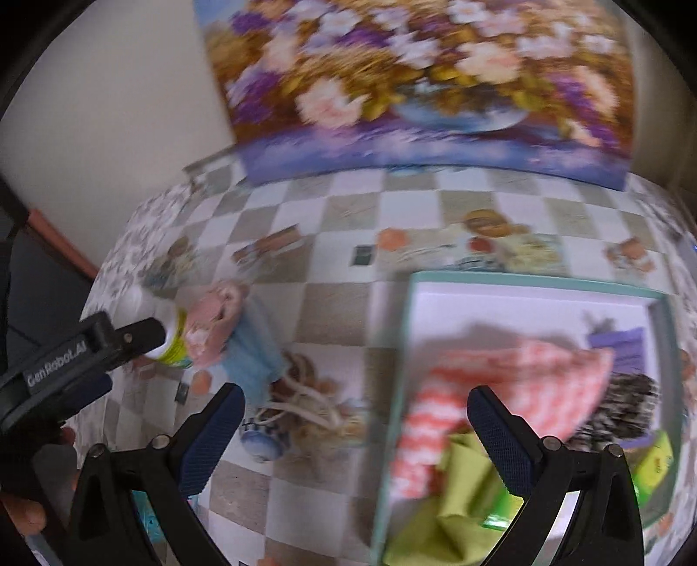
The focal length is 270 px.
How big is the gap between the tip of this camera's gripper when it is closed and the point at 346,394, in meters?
0.083

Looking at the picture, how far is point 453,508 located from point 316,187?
1.207 feet

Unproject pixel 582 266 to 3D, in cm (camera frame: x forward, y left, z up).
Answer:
(19.7, -23.3, 4.1)

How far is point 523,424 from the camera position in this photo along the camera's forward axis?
7.1 centimetres

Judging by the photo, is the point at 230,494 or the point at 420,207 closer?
the point at 230,494

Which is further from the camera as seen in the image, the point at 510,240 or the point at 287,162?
the point at 287,162

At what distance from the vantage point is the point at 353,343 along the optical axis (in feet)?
0.731

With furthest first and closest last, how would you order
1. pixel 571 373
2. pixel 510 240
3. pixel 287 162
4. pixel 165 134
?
pixel 165 134 > pixel 287 162 > pixel 510 240 > pixel 571 373

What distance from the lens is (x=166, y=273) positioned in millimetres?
336

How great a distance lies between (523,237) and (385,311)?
0.164 meters

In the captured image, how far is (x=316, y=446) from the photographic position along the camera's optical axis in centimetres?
19.1

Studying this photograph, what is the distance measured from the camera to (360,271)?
25.2 centimetres

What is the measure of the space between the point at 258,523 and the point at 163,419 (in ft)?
0.526

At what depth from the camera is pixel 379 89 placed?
23.7 cm

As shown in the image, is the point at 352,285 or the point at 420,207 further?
the point at 420,207

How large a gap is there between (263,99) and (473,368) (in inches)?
15.08

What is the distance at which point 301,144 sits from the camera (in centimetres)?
30.8

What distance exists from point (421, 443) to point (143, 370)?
339mm

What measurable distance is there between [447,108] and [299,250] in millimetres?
246

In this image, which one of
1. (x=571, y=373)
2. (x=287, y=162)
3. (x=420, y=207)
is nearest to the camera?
(x=571, y=373)

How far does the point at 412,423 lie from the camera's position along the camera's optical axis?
15.6cm

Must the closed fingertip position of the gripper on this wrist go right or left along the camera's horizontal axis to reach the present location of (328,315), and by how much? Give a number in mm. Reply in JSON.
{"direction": "left", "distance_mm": 23}

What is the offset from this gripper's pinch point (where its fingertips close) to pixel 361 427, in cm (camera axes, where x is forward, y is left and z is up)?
(6.2, -0.5, -5.6)

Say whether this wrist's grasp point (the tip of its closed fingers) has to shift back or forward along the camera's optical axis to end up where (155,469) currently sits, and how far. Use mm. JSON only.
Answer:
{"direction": "back", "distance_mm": 80}

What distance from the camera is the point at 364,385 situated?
206 millimetres

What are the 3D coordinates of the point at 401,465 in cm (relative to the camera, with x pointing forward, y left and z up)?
(14.3, -3.0, -9.8)

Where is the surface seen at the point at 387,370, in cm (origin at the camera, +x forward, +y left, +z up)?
(20.6, -2.7, -5.0)
